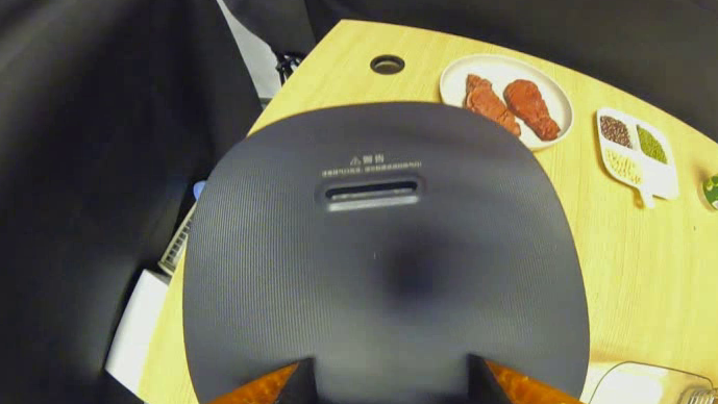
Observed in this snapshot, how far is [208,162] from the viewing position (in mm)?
951

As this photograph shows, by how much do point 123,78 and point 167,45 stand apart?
5.90 inches

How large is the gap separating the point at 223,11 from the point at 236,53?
169 millimetres

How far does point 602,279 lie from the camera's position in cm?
30.5

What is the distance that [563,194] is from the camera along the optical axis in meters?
0.366

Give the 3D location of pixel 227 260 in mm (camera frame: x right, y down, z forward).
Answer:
(-74, 36, 174)

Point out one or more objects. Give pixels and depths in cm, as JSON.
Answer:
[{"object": "divided dish", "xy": [633, 154], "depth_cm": 37.2}, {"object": "rice cooker", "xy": [382, 276], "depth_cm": 16.3}, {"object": "wooden table", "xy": [653, 276], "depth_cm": 29.2}]

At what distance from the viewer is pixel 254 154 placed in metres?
0.204

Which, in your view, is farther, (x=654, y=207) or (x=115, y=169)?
(x=115, y=169)

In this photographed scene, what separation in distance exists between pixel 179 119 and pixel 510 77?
2.526ft

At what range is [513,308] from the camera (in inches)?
5.95

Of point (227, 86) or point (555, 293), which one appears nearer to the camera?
point (555, 293)

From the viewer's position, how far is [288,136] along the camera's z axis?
0.679 feet

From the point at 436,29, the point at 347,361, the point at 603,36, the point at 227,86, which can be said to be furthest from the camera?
the point at 227,86

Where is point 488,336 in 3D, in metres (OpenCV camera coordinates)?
(0.065, 0.076, 0.145)

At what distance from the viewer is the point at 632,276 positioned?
0.979 ft

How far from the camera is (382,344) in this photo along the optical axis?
0.486ft

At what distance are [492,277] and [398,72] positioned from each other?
44.4 cm
